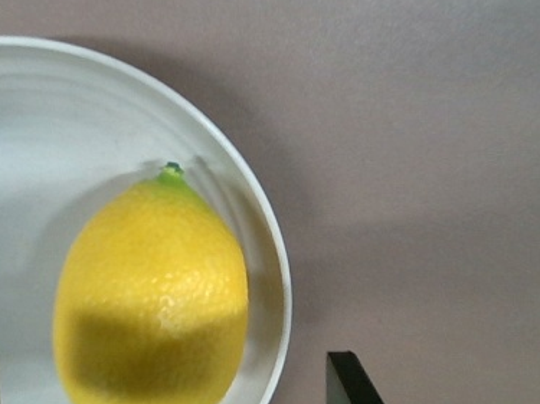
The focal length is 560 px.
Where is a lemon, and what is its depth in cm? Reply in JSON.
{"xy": [150, 311], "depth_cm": 17.0}
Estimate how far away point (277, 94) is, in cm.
22.0
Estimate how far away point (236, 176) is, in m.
0.205
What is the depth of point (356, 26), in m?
0.214
